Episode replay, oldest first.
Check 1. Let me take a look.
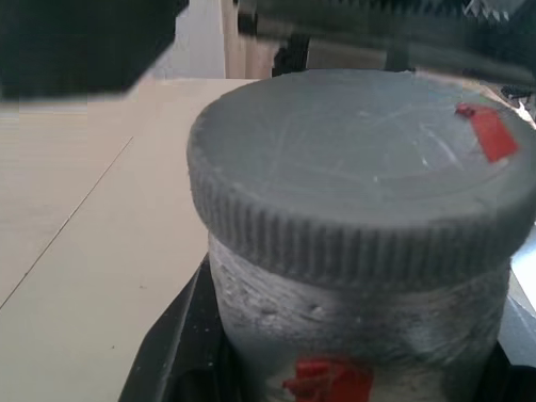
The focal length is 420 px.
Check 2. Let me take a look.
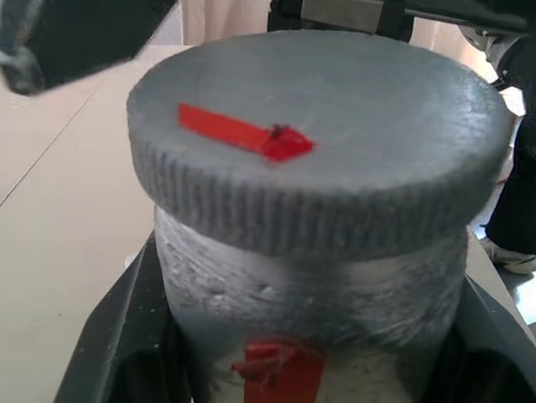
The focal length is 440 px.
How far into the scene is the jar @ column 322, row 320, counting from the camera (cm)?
I'd say 5 centimetres.

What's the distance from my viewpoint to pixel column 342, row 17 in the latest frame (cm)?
The depth is 10 centimetres.

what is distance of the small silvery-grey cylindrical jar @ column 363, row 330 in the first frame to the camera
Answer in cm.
5 centimetres from the camera.

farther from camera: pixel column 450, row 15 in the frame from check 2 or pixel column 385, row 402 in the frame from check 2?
pixel column 450, row 15 in the frame from check 2

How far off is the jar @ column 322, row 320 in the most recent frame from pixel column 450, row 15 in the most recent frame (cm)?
My estimate is 7 centimetres.

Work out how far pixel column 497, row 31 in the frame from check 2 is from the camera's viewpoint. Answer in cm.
Approximately 8 centimetres.

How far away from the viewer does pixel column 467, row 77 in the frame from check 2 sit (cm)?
It's 7 centimetres away.

